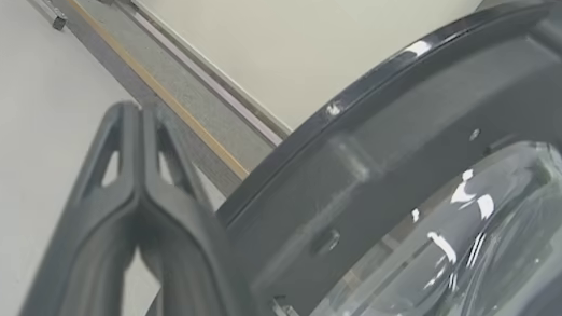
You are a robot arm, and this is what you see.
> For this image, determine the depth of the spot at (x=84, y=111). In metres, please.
The depth at the spot at (x=84, y=111) is 1.43 m.
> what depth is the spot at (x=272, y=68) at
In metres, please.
The spot at (x=272, y=68) sits 1.92 m from the camera.
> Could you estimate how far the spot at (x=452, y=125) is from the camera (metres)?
Looking through the camera, the spot at (x=452, y=125) is about 0.27 m away.
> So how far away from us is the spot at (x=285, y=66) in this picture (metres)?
In camera coordinates, the spot at (x=285, y=66) has a depth of 1.90 m.
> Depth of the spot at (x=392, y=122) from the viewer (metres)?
The spot at (x=392, y=122) sits 0.27 m from the camera.
